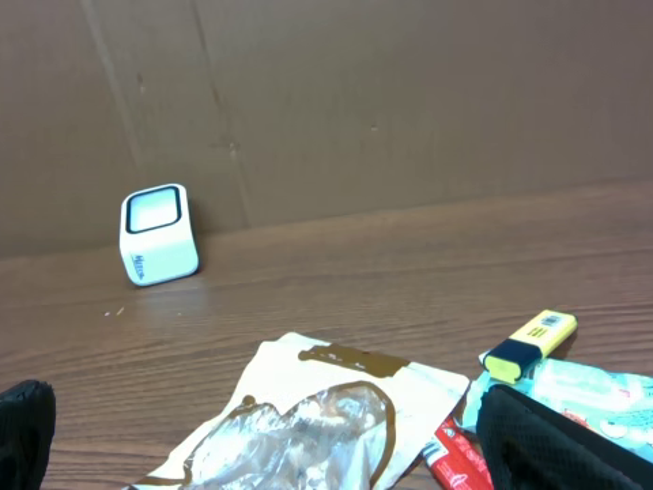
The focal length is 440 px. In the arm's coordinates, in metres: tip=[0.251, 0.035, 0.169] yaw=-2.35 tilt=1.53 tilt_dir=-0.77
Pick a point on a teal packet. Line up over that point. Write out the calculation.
Teal packet: pixel (646, 413)
Spot straight below the gripper: below the picture
Error right in the picture ≈ 0.177 m
Error up in the picture ≈ 0.102 m
Picture right, in the arm's axes = (cos(yaw), sin(yaw)) = (cos(-2.35), sin(-2.35)) = (-0.703, -0.711)
Picture up, in the arm's axes = (-sin(yaw), cos(yaw)) = (0.711, -0.703)
Move = error right × picture right + error up × picture up = 0.177 × (-0.703, -0.711) + 0.102 × (0.711, -0.703) = (-0.052, -0.198) m
Goal = tip + move = (0.251, 0.035) + (-0.052, -0.198) = (0.199, -0.163) m
Distance to move = √((-0.052)² + (-0.198)²) = 0.205 m
Lined up already (within 0.02 m)? 0.205 ≥ 0.02, so no
